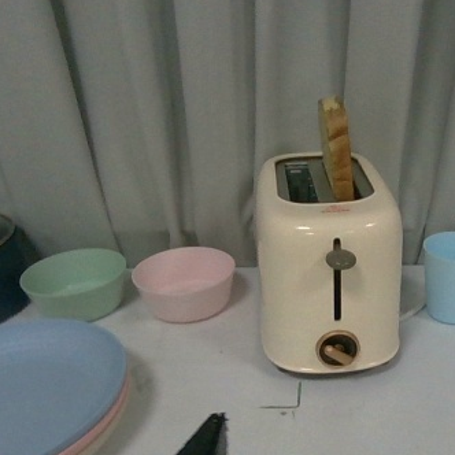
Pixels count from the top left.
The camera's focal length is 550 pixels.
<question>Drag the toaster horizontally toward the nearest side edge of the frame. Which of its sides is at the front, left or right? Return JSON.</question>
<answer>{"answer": "right"}</answer>
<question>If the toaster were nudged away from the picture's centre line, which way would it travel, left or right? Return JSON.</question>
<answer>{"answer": "right"}</answer>
